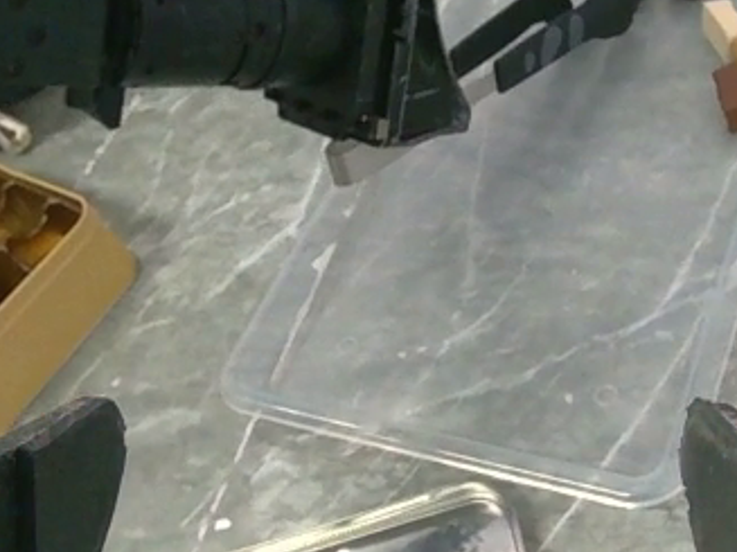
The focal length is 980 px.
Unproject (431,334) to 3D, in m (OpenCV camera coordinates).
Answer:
(0.033, 0.030, 0.506)

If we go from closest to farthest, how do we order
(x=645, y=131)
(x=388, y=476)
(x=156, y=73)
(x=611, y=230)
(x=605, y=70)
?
(x=156, y=73) < (x=388, y=476) < (x=611, y=230) < (x=645, y=131) < (x=605, y=70)

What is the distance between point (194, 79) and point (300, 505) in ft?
0.671

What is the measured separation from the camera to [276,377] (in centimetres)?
52.5

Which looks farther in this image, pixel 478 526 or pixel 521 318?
pixel 521 318

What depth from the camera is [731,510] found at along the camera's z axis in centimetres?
11.9

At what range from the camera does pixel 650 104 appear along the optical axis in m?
0.551

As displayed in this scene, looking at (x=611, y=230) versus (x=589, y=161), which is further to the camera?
(x=589, y=161)

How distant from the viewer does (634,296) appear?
0.475 meters

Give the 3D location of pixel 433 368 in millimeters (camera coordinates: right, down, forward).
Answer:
(34, 47, 491)

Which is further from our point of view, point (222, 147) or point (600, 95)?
point (222, 147)

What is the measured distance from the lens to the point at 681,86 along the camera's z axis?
0.551 metres

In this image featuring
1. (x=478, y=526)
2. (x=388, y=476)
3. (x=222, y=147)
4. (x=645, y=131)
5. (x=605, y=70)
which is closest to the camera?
(x=478, y=526)

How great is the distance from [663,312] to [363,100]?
174 millimetres

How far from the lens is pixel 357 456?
475 millimetres

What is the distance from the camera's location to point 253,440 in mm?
505

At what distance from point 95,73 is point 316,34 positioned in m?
0.105

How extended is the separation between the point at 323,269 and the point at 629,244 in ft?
0.570

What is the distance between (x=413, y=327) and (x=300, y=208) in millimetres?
130

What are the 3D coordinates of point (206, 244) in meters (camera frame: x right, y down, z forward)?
(-0.099, -0.019, 0.612)

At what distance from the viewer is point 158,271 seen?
0.614 metres

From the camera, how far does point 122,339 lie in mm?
586

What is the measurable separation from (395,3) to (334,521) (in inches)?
9.32
